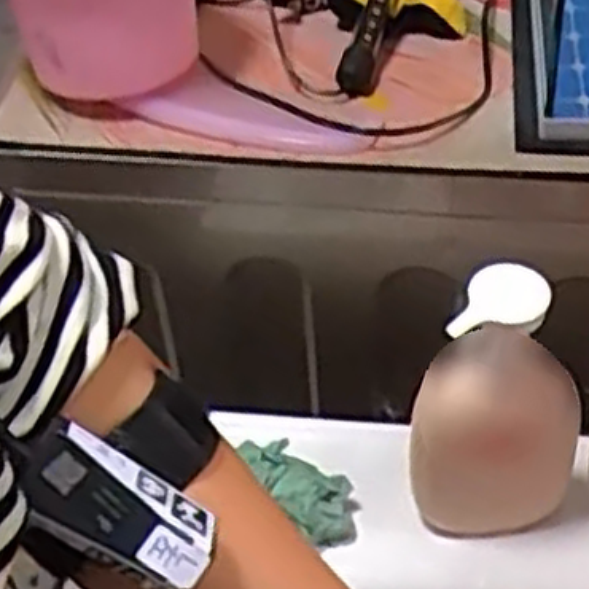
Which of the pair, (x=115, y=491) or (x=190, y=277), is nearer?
(x=115, y=491)

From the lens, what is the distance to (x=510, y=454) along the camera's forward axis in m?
0.559

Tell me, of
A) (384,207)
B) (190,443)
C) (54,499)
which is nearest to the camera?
(54,499)

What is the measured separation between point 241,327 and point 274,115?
15.1 cm

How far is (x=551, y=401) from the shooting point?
0.538m

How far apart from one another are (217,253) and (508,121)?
205 mm

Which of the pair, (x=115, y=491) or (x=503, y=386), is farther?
(x=503, y=386)

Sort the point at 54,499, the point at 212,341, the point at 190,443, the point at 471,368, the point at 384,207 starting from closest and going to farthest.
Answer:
the point at 54,499 < the point at 190,443 < the point at 471,368 < the point at 384,207 < the point at 212,341

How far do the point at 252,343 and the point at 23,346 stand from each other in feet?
1.200

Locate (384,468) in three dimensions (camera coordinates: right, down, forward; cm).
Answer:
(5.3, 10.2, 65.9)

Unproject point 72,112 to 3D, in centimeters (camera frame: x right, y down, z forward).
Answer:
(-13.9, -11.5, 71.4)

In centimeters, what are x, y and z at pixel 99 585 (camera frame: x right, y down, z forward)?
(-7.6, 11.3, 45.1)

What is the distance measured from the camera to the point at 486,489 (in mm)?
579

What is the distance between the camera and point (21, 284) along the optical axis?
39.7 centimetres

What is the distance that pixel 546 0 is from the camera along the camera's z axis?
2.558 feet

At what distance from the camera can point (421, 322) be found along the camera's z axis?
2.406ft

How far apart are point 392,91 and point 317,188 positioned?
0.088 m

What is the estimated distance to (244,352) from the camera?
758 millimetres

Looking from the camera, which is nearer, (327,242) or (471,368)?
(471,368)

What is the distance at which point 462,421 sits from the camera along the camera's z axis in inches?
21.73

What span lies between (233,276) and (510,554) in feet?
0.824

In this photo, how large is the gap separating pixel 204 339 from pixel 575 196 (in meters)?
0.266

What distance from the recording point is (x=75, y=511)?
384mm
